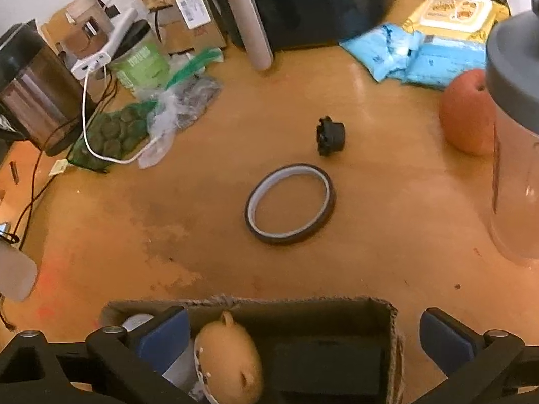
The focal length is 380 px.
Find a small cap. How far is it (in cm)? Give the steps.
Position in the image: (330, 135)
Edges: (331, 118), (331, 154)
Span in pixels = 154 - 118 = 36 px
Physical span ≈ 3.6 cm
Distance from the camera = focal length * physical span / span in pixels = 380 * 3.6 / 36 = 38.0 cm
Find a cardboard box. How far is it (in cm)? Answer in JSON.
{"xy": [250, 304], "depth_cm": 24.1}
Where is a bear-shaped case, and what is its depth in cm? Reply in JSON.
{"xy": [229, 362], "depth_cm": 23.4}
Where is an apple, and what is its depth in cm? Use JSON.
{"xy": [465, 111], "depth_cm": 29.4}
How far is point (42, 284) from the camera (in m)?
0.442
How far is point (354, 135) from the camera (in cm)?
39.2
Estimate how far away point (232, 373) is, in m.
0.230
